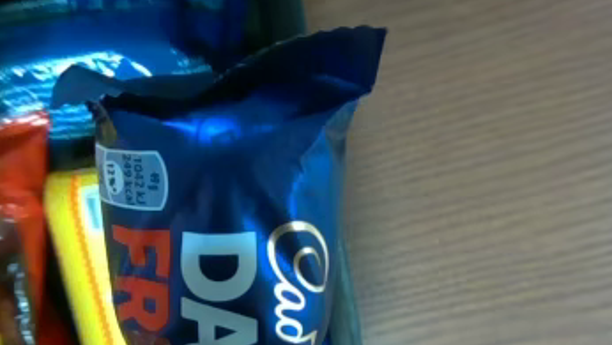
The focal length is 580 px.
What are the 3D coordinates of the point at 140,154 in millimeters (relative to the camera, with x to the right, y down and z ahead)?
(-21, -2, 69)

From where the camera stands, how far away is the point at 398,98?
0.725 ft

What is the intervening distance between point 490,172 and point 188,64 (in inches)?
4.97

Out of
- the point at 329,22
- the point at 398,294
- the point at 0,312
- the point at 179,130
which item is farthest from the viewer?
the point at 398,294

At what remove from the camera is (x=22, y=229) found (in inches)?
6.44

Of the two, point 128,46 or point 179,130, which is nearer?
point 179,130

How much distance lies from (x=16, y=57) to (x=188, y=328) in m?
0.12

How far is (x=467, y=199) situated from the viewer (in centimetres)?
23.3

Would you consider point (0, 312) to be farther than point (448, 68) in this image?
No

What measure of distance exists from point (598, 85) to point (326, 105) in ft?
0.63

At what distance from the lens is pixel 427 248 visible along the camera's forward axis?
0.767ft

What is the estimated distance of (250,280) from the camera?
2.84 inches

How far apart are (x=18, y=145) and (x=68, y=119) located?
17 millimetres

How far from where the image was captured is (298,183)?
7.2cm

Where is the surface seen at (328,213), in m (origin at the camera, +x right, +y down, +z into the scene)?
(0.003, 0.005, 0.076)

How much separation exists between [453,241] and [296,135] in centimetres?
17.6

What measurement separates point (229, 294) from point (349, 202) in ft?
0.51

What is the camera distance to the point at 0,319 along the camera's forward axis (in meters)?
0.16

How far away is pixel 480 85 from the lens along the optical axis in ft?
0.74

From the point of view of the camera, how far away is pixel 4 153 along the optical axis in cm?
16.0

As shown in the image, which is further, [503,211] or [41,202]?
[503,211]

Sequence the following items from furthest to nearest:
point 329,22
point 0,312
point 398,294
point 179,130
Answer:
point 398,294
point 329,22
point 0,312
point 179,130

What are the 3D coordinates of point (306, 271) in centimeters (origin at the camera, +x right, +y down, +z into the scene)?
(0.0, 1.3, 7.5)
